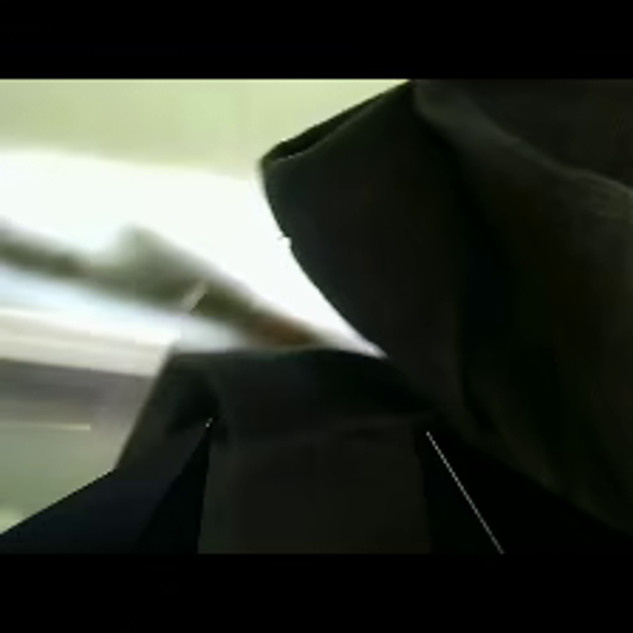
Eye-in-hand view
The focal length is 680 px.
I'm wondering how far point (235, 117) is from point (26, 267). I need it in centimeters. Round it. Write numbers in words.
Answer: Eight centimetres.
From the camera, how far is point (128, 173), in centimeters? Round it. Write numbers in words.
Answer: Twenty-one centimetres.
Measure point (46, 156) to point (139, 122), straight line. I need it in centimeters. Round it. Write numbers in words.
Answer: Three centimetres.
How far are point (18, 264) and point (128, 173) from each other, in centimeters? Round it. Write numbers in words.
Answer: Five centimetres.
Give me the range from the camera to point (210, 97). I need it in centimeters. Round it. Write numbers in words.
Answer: Twenty centimetres.
Point (46, 156) — depth, in centimeters? Round it. Write numbers in words.
Answer: Twenty centimetres.
What is the distance between the camera and point (18, 264), in centimeters? Round it. Write numbers in words.
Answer: Twenty-one centimetres.
how far away is point (139, 122) from the camera in this shot
I need it in centimeters. Round it. Write numbers in words.
Answer: Twenty centimetres.
